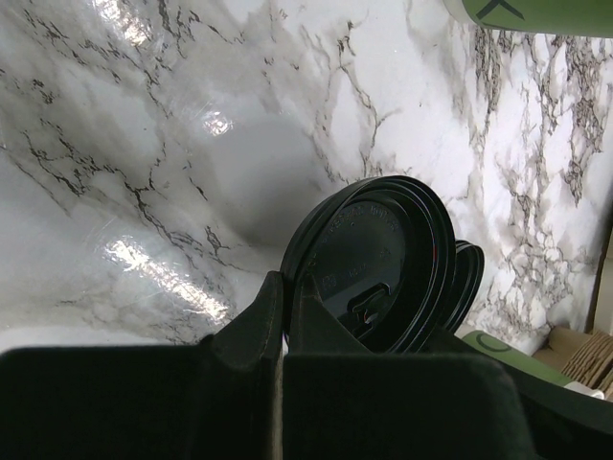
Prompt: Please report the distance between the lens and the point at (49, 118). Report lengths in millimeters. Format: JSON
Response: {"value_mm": 133}

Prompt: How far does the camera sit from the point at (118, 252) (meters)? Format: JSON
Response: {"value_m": 0.164}

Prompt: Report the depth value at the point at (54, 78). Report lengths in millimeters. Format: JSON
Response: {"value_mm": 130}

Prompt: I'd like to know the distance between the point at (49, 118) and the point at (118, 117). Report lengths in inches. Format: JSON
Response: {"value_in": 0.9}

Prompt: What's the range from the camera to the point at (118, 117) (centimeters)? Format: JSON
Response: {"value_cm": 14.4}

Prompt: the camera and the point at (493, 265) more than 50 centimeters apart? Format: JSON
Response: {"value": false}

